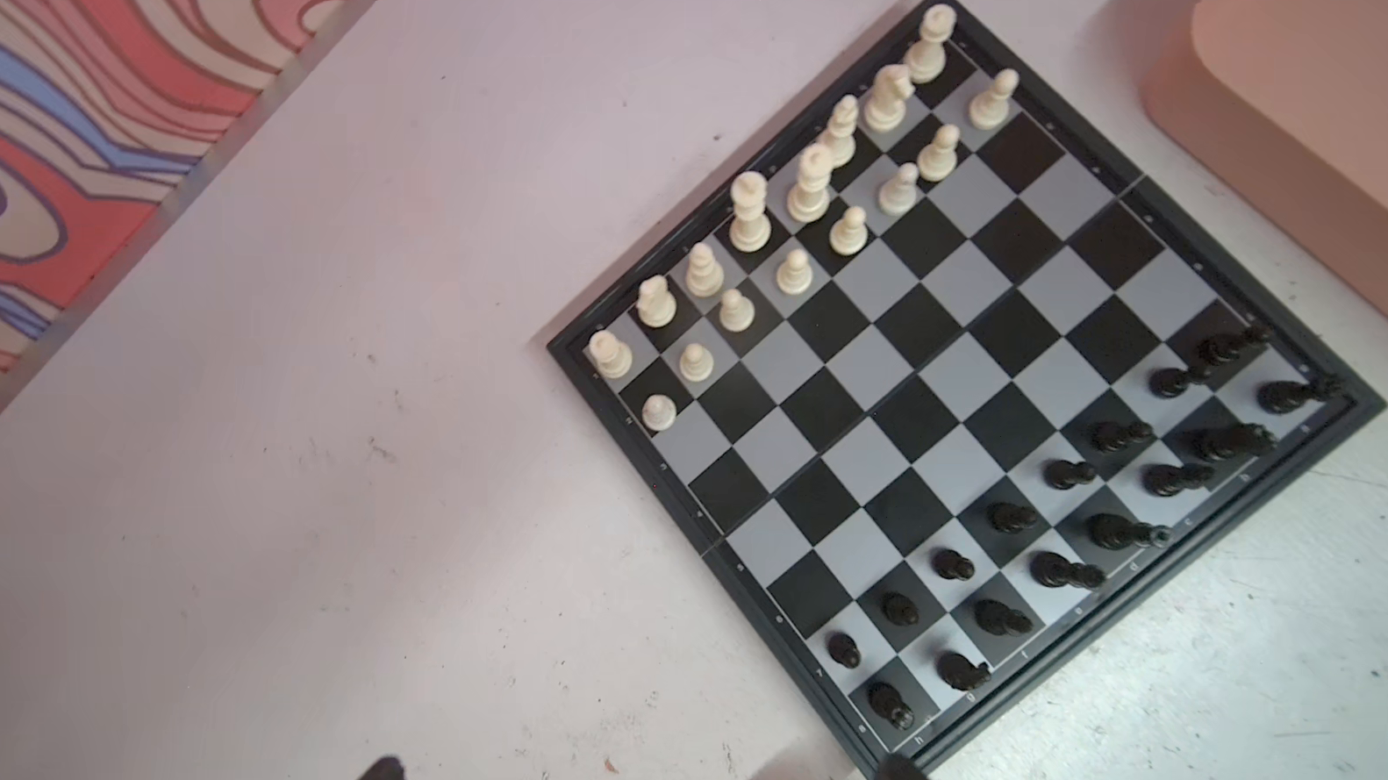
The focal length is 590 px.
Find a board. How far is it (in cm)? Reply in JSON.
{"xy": [900, 392], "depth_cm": 26.5}
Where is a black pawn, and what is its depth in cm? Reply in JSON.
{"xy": [1063, 473], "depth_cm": 24.5}
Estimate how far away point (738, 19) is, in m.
0.320
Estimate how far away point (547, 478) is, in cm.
31.3
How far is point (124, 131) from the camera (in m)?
0.359
